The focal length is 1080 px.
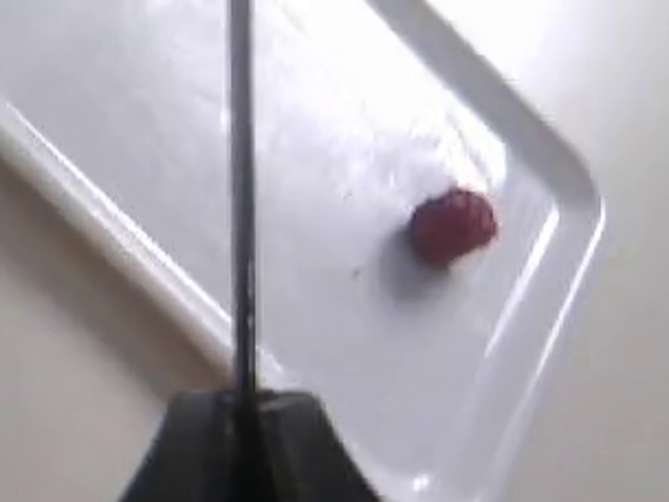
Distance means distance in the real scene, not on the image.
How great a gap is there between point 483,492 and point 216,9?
0.169 m

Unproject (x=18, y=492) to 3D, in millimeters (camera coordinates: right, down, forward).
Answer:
(-69, 53, 236)

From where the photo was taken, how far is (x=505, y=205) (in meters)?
0.393

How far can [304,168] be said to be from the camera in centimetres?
33.8

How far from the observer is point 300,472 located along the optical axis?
97mm

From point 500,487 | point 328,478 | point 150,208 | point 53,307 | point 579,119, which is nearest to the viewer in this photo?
point 328,478

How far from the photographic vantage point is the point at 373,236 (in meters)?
0.343

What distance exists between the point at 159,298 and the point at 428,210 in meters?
0.106

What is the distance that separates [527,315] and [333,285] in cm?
8.2

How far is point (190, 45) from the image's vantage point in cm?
33.0

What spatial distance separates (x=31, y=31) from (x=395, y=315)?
0.446 feet

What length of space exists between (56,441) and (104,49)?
11.9 cm

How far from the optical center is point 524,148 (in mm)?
415

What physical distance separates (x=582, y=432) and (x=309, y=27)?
0.528 ft

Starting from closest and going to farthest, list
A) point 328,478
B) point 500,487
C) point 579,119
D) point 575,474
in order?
1. point 328,478
2. point 500,487
3. point 575,474
4. point 579,119

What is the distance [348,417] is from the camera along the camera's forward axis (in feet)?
0.994

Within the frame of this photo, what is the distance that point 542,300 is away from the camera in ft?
1.246

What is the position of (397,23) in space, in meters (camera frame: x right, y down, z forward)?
(0.023, -0.085, 0.404)

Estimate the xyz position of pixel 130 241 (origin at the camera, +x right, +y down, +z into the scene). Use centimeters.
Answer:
(-5.3, -0.2, 27.8)

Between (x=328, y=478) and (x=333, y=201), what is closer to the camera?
(x=328, y=478)

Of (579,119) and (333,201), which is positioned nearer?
(333,201)

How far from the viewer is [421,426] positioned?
0.319 meters
